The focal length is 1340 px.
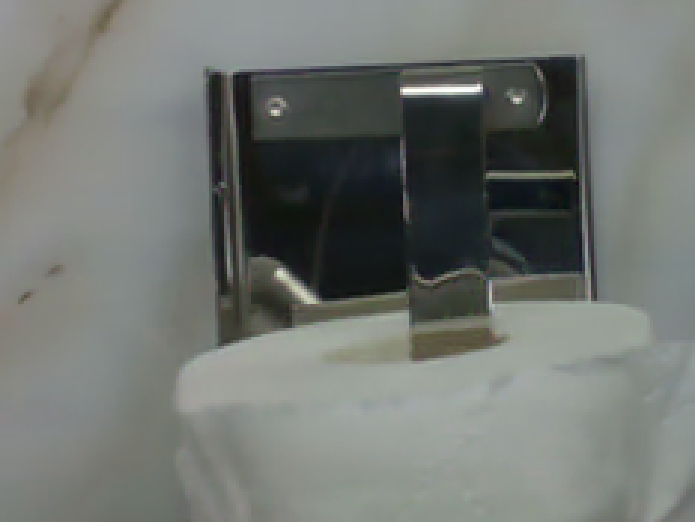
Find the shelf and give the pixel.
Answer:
[320, 198]

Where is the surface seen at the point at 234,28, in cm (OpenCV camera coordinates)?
(-3.0, -6.2, 36.0)

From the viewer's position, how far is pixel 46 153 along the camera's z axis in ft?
1.181

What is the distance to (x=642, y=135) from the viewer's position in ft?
1.195

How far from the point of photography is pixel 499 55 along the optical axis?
36.1cm

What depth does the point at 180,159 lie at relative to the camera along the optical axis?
360 millimetres

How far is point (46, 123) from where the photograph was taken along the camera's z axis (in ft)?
1.179

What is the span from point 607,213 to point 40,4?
161mm

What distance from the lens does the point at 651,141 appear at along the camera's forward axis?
36.4cm

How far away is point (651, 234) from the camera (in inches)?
14.39

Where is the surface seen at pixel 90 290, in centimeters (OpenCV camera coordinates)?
(-6.7, 0.8, 36.2)

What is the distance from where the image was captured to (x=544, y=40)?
14.24 inches
